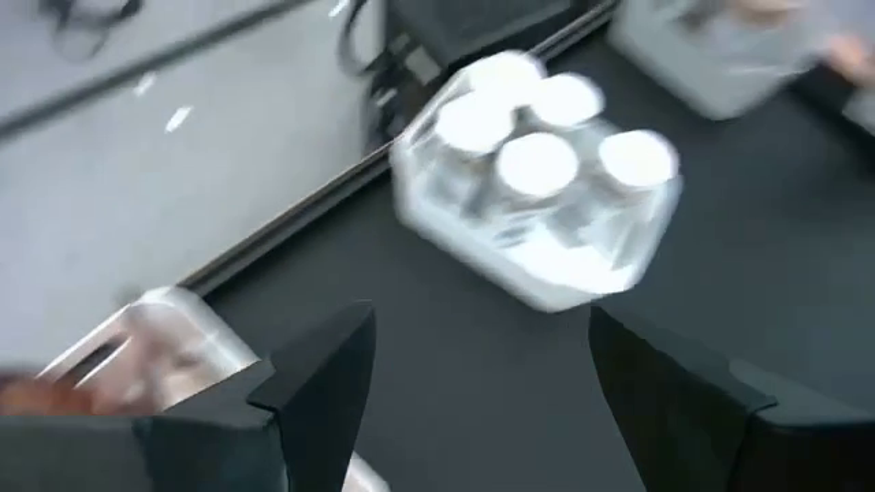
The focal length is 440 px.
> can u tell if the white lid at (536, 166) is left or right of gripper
Right
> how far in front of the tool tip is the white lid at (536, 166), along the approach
201 millimetres
